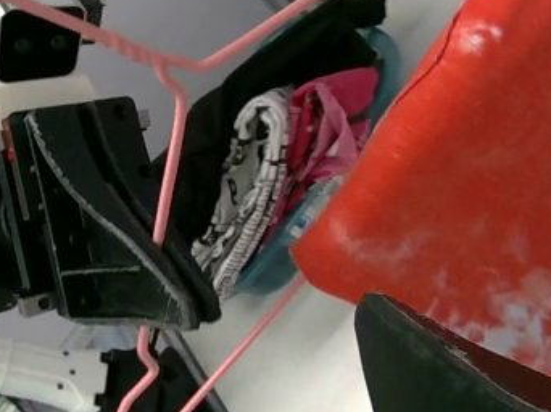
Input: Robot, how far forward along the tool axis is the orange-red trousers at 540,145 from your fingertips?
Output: Approx. 12.3 cm
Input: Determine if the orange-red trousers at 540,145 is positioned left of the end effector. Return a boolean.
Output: False
